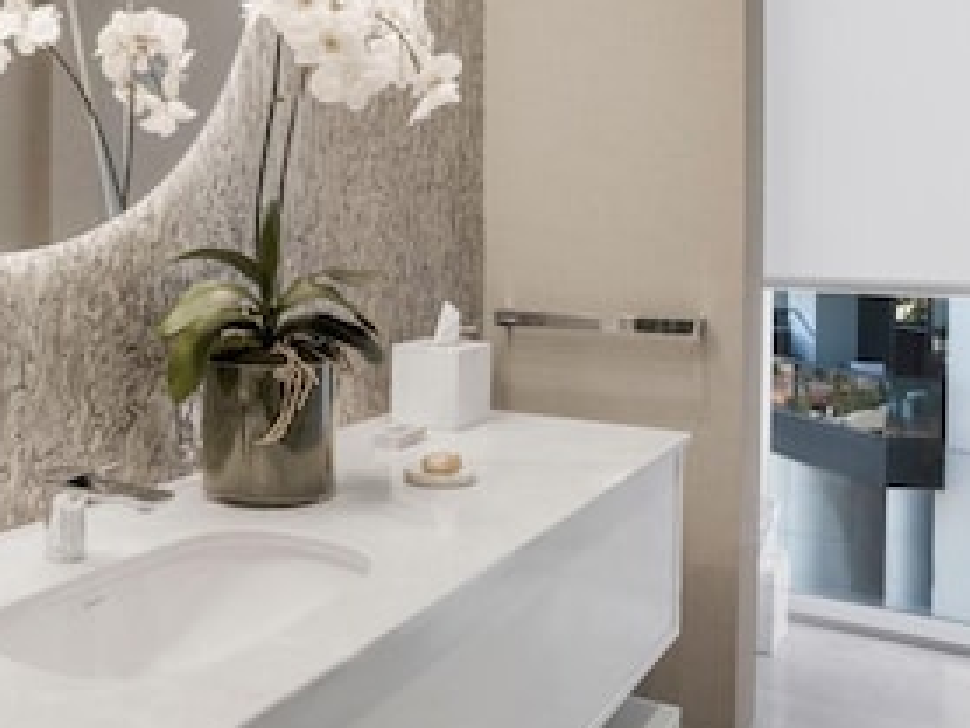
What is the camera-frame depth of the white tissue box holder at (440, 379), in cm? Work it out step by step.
Opposite edges: (389, 386), (492, 386)
Physical size across the view ≈ 18.6 cm
Size in the image = 492 - 389 = 103 px
Focal length ≈ 1100 px
Distance = focal length · physical size / size in the image = 1100 · 18.6 / 103 = 198.6 cm
